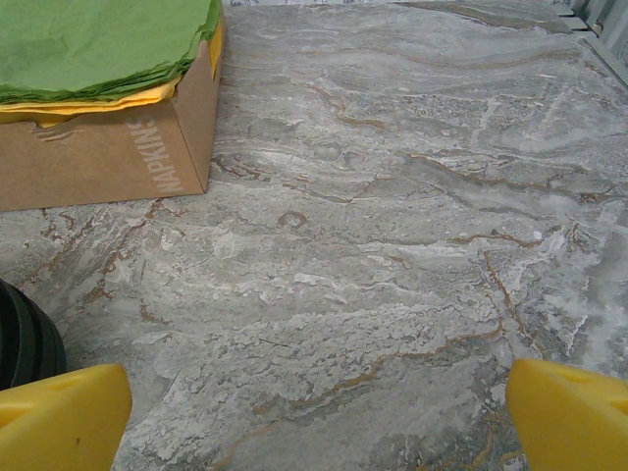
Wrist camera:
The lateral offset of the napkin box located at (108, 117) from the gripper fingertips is 8.6 centimeters to the left.
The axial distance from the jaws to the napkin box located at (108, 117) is 9.5 centimeters.
